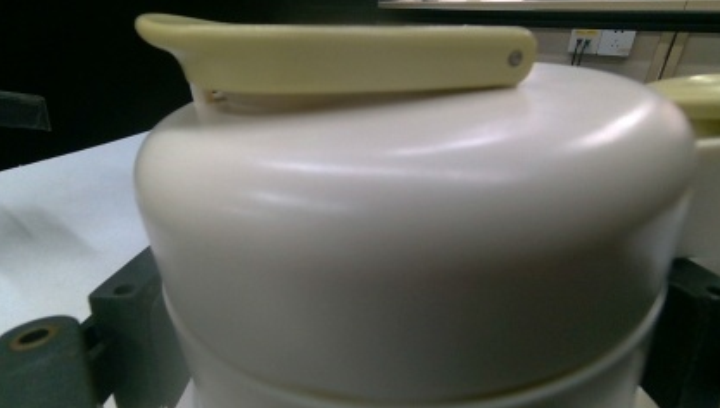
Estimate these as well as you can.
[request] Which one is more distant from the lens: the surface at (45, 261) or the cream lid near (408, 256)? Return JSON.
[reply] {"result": "surface at (45, 261)"}
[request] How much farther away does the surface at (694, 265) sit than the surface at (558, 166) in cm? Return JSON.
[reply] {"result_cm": 2.3}
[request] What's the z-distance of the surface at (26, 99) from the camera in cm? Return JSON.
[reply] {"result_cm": 25.9}
